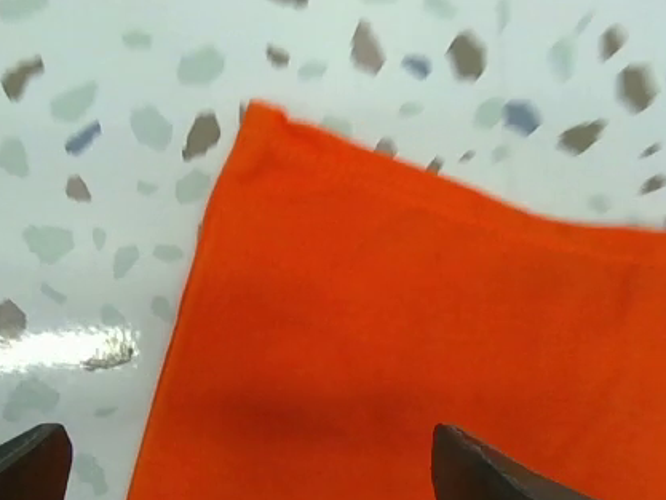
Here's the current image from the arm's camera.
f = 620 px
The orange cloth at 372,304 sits 108 mm from the gripper's fingertips.
